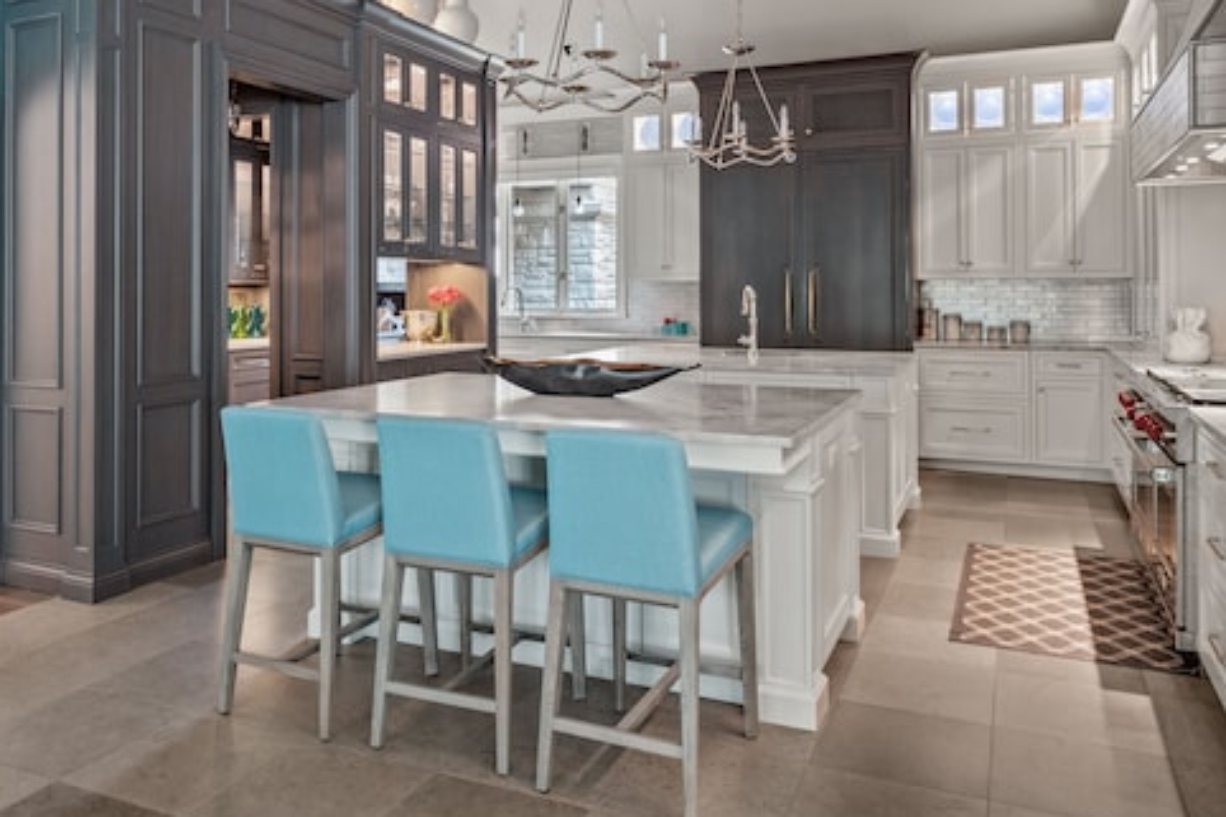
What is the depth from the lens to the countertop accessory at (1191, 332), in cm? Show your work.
Edges: (1188, 307), (1188, 364)
True span across the line of sight ~ 30.3 cm
Apparent span = 364 - 307 = 57 px
Focal length ~ 970 px
Depth = focal length * true span / apparent span = 970 * 30.3 / 57 = 515.6 cm
